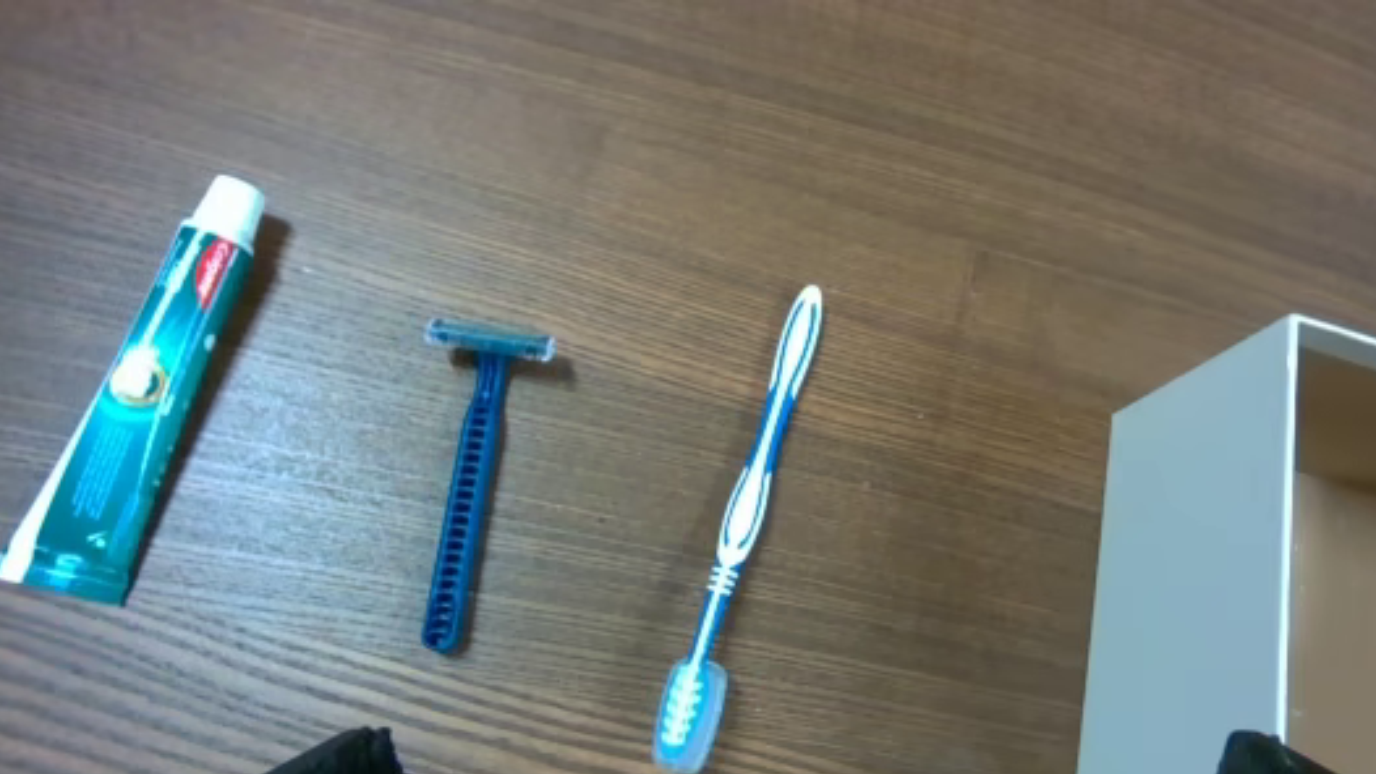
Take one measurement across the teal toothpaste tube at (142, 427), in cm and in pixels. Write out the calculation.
True size ≈ 13.7 cm
Endpoints: (53, 590), (261, 215)
Size in pixels = √((261 − 53)² + (590 − 215)²) = 429 px
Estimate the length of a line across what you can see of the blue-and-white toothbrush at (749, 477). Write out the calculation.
True size ≈ 18.1 cm
Endpoints: (675, 772), (795, 298)
Size in pixels = √((795 − 675)² + (772 − 298)²) = 489 px
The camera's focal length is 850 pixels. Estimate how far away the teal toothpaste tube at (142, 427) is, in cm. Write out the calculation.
Depth = focal length × true size ÷ size in pixels = 850 × 13.7 ÷ 429 = 27.1 cm
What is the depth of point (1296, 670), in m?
0.35
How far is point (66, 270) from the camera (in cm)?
28.6
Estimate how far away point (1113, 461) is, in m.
0.35
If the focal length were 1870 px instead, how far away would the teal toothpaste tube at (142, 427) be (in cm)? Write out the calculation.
Depth = focal length × true size ÷ size in pixels = 1870 × 13.7 ÷ 429 = 59.7 cm
